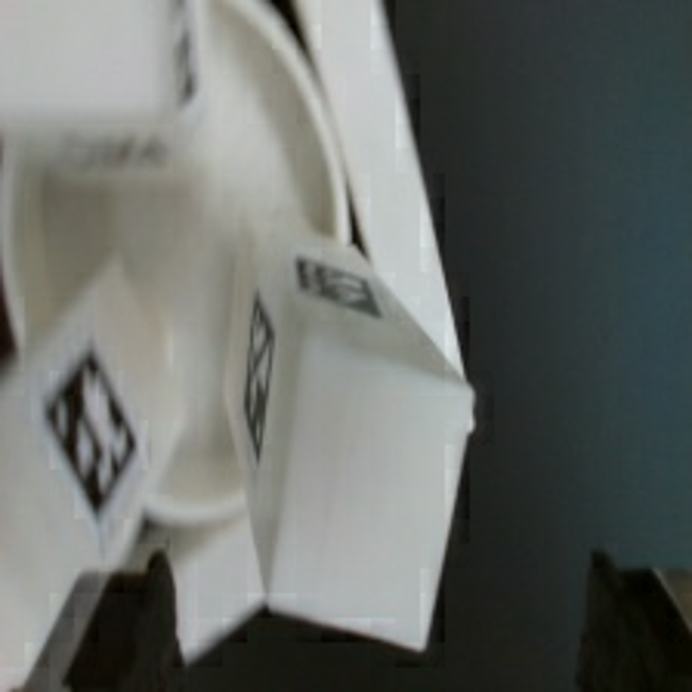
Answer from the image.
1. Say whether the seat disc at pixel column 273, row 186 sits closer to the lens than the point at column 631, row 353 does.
yes
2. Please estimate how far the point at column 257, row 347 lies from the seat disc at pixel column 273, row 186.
52 mm
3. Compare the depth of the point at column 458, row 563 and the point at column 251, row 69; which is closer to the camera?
the point at column 251, row 69
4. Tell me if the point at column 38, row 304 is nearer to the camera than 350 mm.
yes
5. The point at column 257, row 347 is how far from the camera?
127 mm
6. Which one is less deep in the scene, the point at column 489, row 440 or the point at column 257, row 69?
the point at column 257, row 69
